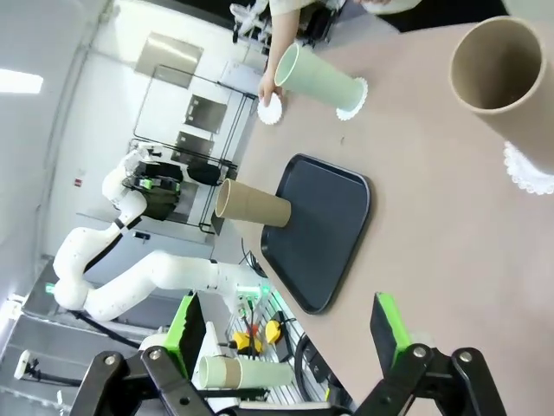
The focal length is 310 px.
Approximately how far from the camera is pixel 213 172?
411.6cm

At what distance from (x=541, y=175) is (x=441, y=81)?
221 millimetres

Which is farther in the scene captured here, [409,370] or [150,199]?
[150,199]

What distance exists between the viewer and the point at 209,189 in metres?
4.490

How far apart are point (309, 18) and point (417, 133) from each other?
2.925m

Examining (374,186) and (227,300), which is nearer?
(374,186)

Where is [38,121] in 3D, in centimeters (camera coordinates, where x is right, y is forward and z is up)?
(-279.9, 276.2, 113.2)

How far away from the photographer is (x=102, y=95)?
3.517m

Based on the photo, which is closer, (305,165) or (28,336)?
(305,165)

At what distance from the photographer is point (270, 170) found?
88.3cm

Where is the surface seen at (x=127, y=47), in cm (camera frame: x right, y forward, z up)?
(-203.2, 343.7, 231.3)

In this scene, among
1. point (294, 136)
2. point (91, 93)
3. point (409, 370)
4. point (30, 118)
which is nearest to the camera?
point (409, 370)

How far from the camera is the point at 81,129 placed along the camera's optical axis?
139.60 inches

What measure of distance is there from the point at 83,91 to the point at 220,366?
13.801 ft

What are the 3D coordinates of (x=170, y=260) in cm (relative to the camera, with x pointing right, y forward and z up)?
(-33.2, 91.7, -12.8)

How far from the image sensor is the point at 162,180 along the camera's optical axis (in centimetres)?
94.2

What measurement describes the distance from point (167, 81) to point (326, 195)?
398.2 cm

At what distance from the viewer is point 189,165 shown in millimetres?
4123

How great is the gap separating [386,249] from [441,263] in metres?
0.102

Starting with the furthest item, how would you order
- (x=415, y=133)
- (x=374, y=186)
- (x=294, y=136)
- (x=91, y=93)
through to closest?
1. (x=91, y=93)
2. (x=294, y=136)
3. (x=374, y=186)
4. (x=415, y=133)

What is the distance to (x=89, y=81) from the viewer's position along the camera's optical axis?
3.393 metres

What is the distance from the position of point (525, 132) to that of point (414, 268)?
0.818ft

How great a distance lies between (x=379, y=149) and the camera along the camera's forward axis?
496 millimetres
